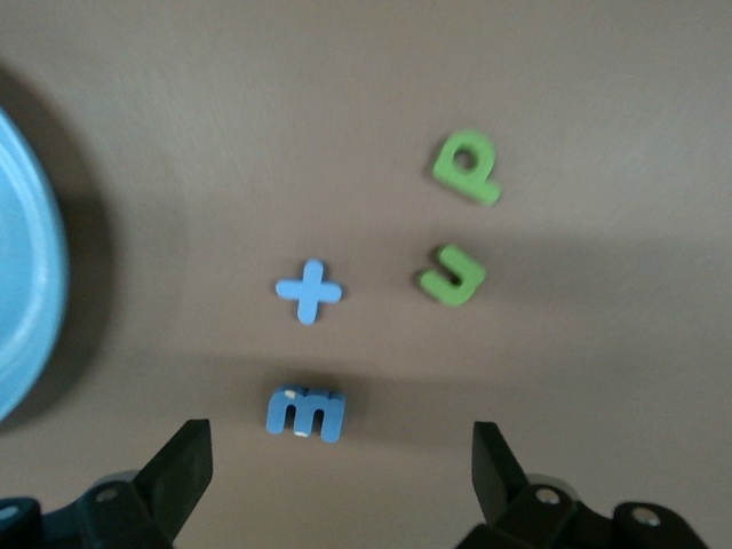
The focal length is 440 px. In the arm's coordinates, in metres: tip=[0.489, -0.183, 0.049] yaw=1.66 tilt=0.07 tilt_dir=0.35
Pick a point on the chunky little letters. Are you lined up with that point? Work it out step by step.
Chunky little letters: at (463, 168)
Spot straight below the gripper: (346, 386)
Gap right in the picture: about 0.056 m
Gap up in the picture: about 0.104 m
Picture right, in the arm's axes = (cos(yaw), sin(yaw)) = (cos(1.66), sin(1.66)) = (-0.089, 0.996)
Picture up, in the arm's axes = (-sin(yaw), cos(yaw)) = (-0.996, -0.089)
Move = gap right * picture right + gap up * picture up = 0.056 * (-0.089, 0.996) + 0.104 * (-0.996, -0.089) = (-0.109, 0.047) m
Target = tip + move = (0.489, -0.183) + (-0.109, 0.047) = (0.380, -0.136) m
Distance to move = sqrt((-0.109)^2 + 0.047^2) = 0.119 m
Lined up (within 0.02 m)? 0.119 >= 0.02, so no
